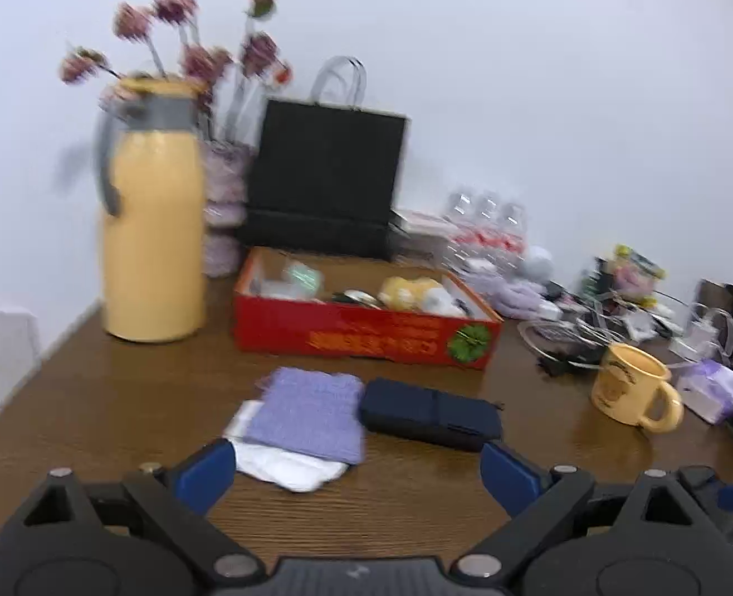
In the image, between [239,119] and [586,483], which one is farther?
[239,119]

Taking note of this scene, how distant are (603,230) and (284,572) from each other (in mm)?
1063

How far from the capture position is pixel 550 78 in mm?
755

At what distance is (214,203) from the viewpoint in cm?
65.5

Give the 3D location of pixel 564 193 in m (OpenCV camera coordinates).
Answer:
(0.452, -0.251, 0.856)

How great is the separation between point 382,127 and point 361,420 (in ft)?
1.634

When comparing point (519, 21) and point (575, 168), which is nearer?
point (519, 21)

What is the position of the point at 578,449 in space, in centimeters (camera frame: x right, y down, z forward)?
(23.1, 15.7, 38.3)

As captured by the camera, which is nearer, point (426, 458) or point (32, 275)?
point (426, 458)

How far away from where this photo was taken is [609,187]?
0.864 meters

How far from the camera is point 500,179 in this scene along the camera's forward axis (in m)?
0.828

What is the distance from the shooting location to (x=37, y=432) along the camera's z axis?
0.266m

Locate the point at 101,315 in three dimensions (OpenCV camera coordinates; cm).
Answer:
(-36.7, 1.4, 49.2)

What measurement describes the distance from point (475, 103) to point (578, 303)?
20.48 inches

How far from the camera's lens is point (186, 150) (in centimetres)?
42.6

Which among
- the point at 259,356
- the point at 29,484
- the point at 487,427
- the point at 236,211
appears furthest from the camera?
the point at 236,211

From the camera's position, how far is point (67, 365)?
0.370 meters

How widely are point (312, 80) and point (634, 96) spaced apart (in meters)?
0.768

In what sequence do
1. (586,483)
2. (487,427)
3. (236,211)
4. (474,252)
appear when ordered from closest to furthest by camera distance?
(586,483) → (487,427) → (236,211) → (474,252)

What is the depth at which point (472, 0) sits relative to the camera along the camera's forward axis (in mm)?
677

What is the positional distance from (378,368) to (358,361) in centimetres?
2.6

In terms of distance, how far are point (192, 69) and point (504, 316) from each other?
2.226ft

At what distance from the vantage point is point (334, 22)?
670mm
